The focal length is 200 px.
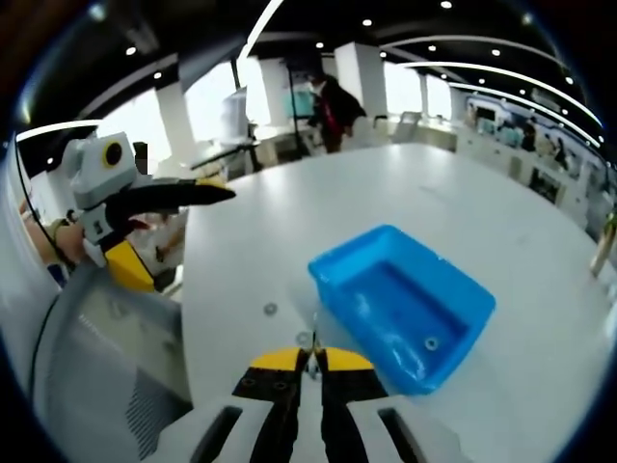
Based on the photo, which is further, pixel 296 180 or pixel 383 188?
pixel 296 180

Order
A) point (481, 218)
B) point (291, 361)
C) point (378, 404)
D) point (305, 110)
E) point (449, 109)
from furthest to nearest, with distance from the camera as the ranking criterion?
1. point (449, 109)
2. point (305, 110)
3. point (481, 218)
4. point (291, 361)
5. point (378, 404)

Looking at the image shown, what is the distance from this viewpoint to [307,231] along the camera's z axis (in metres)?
0.355

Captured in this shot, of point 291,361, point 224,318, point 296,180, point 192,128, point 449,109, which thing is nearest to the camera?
point 291,361

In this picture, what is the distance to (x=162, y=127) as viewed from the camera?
2619mm

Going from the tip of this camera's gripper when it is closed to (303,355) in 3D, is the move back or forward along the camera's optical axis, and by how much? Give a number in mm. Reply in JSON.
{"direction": "back", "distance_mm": 31}

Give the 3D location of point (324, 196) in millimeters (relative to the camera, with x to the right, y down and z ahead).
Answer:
(32, -118, 463)

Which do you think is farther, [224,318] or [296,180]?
[296,180]

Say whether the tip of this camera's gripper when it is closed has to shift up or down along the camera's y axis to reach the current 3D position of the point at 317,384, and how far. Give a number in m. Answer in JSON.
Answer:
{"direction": "down", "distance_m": 0.064}

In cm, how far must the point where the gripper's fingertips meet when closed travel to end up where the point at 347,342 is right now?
8.1

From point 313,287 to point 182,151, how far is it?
4215 mm

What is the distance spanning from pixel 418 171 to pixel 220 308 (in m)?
0.649

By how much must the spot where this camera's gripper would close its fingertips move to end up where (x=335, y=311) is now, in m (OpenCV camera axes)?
(0.022, 0.004, 0.078)

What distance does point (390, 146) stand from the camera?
87.9cm

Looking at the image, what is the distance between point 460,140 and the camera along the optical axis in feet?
5.681

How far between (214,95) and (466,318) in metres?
4.409

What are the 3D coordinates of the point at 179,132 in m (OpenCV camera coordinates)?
(-2.494, -2.191, 2.858)

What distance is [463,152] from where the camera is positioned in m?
1.766

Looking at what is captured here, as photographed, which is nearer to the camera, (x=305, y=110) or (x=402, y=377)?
(x=402, y=377)

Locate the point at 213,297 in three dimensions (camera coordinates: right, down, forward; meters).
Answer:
(-0.135, 0.070, 0.257)

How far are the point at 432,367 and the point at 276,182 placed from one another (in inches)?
22.66

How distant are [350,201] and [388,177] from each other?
187 mm

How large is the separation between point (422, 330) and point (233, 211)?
0.449 m

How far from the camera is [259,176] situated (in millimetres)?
669

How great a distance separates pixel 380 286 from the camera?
0.237 metres

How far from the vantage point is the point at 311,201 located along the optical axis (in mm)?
450

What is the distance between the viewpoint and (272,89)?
10.318 ft
